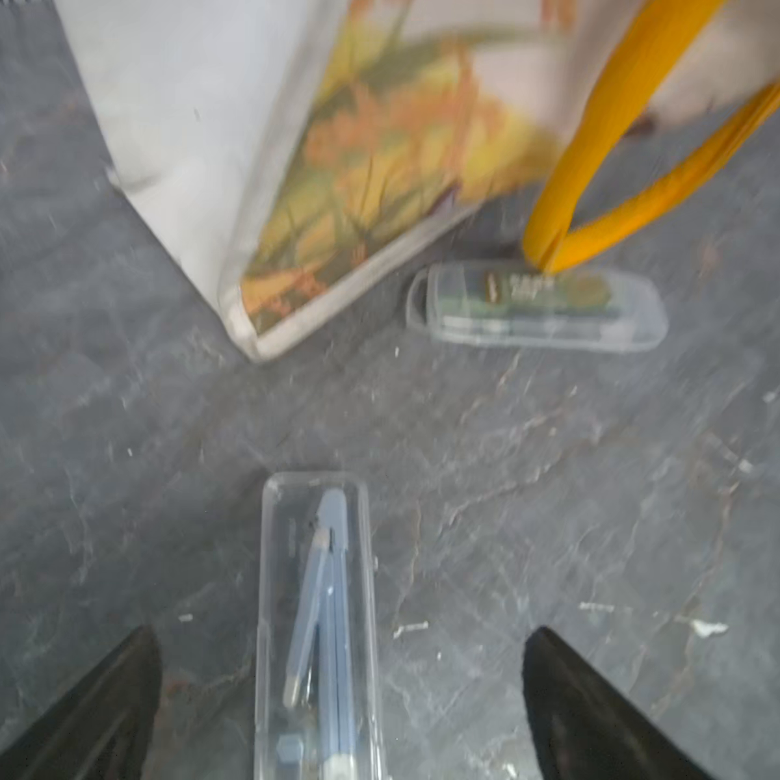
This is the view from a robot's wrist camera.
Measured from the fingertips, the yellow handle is 16 centimeters away.
